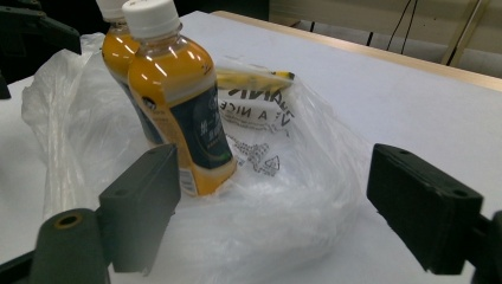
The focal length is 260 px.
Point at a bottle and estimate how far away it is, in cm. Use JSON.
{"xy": [173, 86], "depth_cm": 16.2}
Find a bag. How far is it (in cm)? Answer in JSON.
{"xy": [251, 231], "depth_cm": 20.2}
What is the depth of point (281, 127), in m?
0.280
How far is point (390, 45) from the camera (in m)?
1.411
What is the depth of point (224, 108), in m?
0.292
